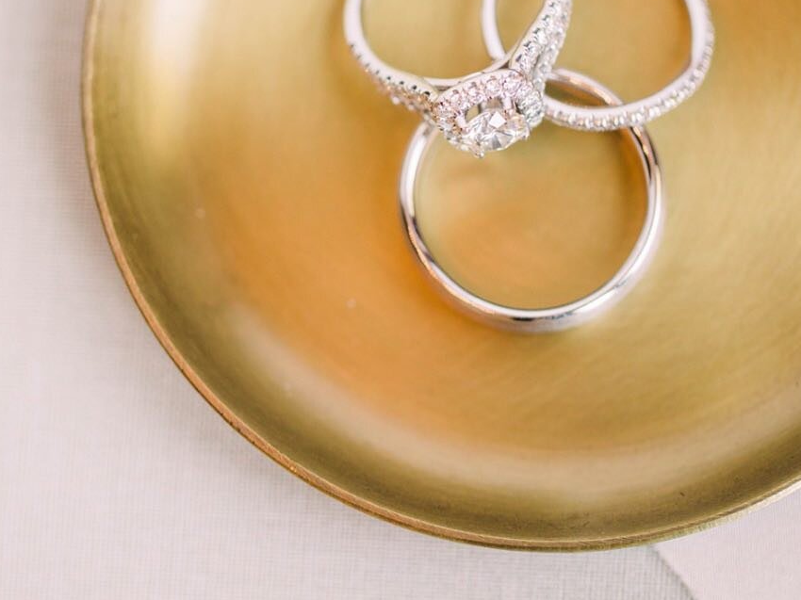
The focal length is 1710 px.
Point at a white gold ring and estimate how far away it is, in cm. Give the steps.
Position in the image: (577, 303)
Edges: (415, 255), (663, 210)
Size in pixels = sqrt((663 - 415)^2 + (255 - 210)^2) = 252 px
Real size: about 2.0 cm
Distance from the camera = focal length * real size / size in pixels = 1710 * 2.0 / 252 = 13.6 cm
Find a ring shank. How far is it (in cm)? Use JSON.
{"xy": [619, 108], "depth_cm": 13.8}
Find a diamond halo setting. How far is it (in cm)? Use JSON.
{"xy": [489, 112], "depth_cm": 13.6}
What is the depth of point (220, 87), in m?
0.148
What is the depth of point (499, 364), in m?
0.139
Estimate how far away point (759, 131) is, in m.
0.139
